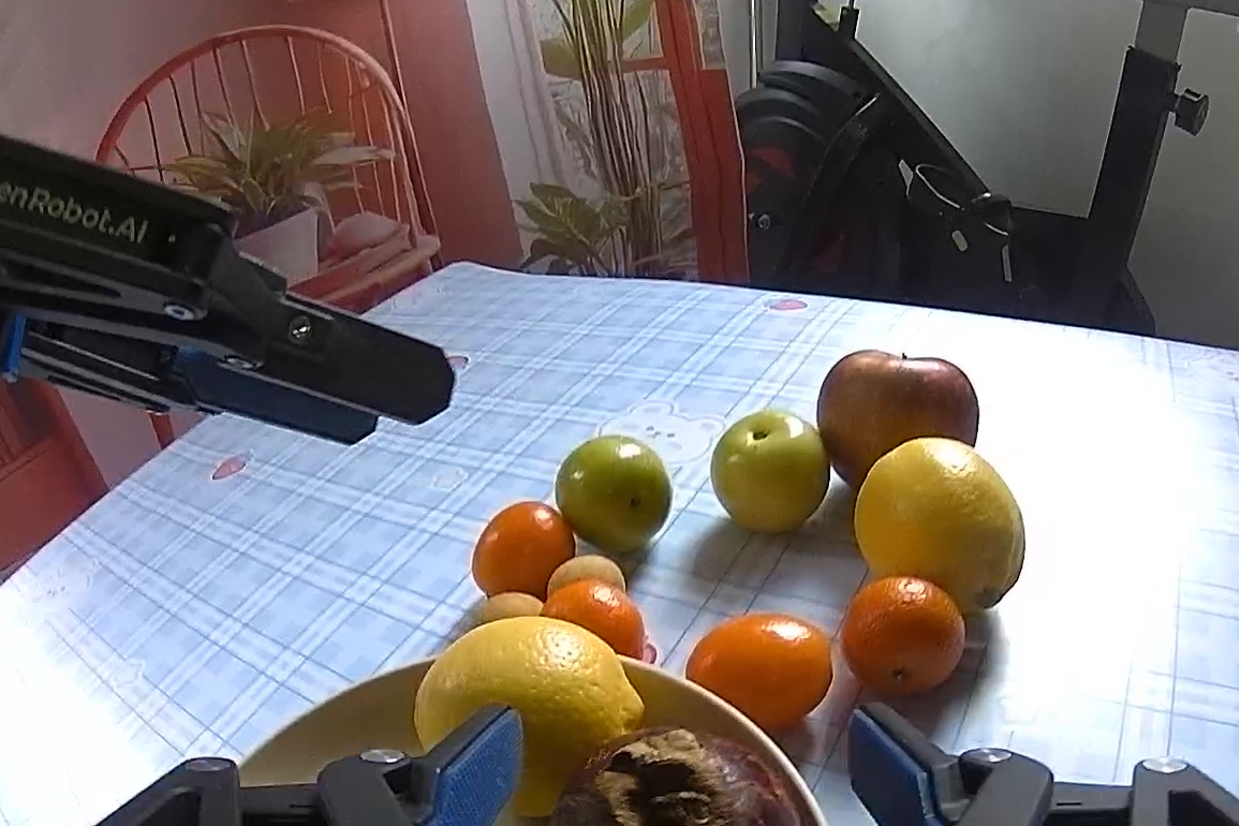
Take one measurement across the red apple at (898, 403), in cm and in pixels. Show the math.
Physical span ~ 6.4 cm
Endpoints: (821, 434), (968, 377)
Span in the image = sqrt((968 - 821)**2 + (434 - 377)**2) = 158 px
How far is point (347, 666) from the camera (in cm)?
30.0
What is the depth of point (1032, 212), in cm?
91.7
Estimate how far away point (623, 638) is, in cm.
25.3
